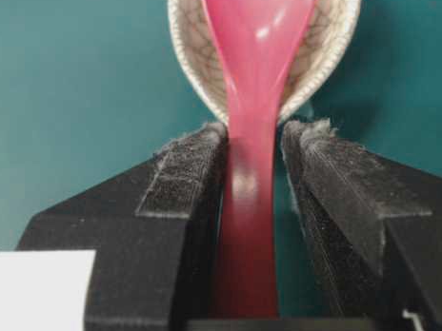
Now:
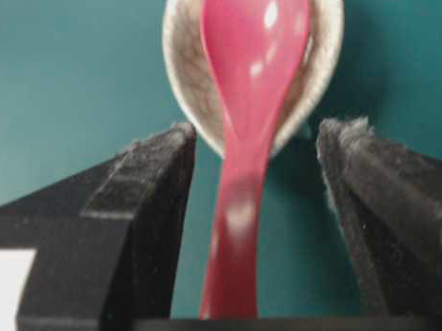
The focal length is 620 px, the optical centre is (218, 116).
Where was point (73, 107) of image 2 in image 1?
[61, 65]
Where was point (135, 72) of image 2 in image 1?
[131, 36]
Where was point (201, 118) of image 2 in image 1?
[203, 82]
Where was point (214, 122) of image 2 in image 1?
[216, 88]
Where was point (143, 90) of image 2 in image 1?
[137, 55]
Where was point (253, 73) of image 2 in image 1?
[260, 38]
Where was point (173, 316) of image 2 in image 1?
hidden
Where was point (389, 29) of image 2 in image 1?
[398, 18]
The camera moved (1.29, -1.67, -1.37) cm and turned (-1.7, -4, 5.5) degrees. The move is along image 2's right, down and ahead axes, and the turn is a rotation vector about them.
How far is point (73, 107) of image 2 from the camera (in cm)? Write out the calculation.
Match in image 1: (61, 65)
Lens distortion: small
Corrected for the turn = (61, 65) rotated by (1.7, 4, -5.5) degrees = (101, 60)
Disparity in y = 60 - 107 = -47 px
Pixels from centre = 60 - 116 = -56 px
Depth = (focal length * move down - pixels from centre * move ahead) / disparity = (620 * (-1.67) - (-56) * (-1.37)) / (-47) = (-1035.4 - 76.72) / (-47) = -1112.12 / (-47) = 23.7 cm
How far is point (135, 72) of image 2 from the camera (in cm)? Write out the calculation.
Match in image 1: (131, 36)
Lens distortion: small
Corrected for the turn = (131, 36) rotated by (1.7, 4, -5.5) degrees = (166, 25)
Disparity in y = 25 - 72 = -47 px
Pixels from centre = 25 - 116 = -91 px
Depth = (focal length * move down - pixels from centre * move ahead) / disparity = (620 * (-1.67) - (-91) * (-1.37)) / (-47) = (-1035.4 - 124.67) / (-47) = -1160.07 / (-47) = 24.7 cm
